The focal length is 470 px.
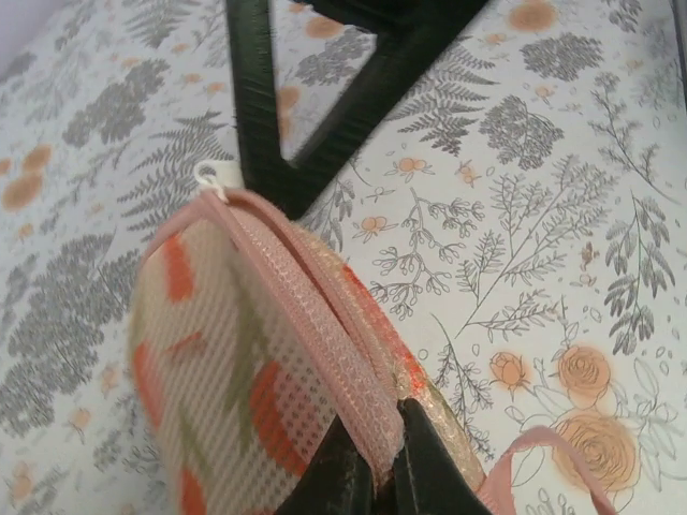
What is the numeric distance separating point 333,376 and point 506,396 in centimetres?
20.0

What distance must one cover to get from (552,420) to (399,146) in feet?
0.721

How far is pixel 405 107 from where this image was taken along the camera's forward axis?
37.8cm

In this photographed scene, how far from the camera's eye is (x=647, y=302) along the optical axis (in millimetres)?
252

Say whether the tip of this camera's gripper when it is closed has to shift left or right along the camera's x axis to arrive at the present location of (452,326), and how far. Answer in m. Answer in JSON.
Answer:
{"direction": "right", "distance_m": 0.057}

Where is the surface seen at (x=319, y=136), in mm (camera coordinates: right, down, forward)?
(-6, -31, 122)

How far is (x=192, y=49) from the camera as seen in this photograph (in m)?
0.498

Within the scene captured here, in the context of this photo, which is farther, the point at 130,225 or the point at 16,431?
the point at 130,225

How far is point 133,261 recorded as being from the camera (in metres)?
0.364

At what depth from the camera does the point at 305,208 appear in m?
0.127

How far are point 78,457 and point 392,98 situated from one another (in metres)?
0.296

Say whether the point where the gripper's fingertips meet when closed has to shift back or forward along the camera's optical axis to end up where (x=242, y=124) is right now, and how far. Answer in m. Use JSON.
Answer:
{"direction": "forward", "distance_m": 0.021}

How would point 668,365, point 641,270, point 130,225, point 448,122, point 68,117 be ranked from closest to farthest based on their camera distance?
point 668,365 < point 641,270 < point 448,122 < point 130,225 < point 68,117

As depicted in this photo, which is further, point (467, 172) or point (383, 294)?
point (467, 172)

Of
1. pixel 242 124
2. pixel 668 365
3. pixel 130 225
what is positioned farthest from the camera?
pixel 130 225

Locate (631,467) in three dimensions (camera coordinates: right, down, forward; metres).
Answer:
(0.140, 0.102, 0.216)

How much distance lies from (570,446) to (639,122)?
23.1 cm

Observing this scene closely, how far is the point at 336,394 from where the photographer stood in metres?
0.077

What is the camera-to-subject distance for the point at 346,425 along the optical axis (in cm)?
7.5

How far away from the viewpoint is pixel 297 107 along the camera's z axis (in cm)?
41.0

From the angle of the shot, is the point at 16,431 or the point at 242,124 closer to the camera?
the point at 242,124

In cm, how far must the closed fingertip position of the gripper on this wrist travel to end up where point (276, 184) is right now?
6.6

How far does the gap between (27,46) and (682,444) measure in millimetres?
754

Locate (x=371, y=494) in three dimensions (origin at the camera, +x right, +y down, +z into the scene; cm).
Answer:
(0.4, 3.3, 6.4)

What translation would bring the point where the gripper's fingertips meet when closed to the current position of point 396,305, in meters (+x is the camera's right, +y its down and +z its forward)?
(0.026, -0.004, 0.195)

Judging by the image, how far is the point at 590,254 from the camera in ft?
0.901

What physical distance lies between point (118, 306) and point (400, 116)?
258mm
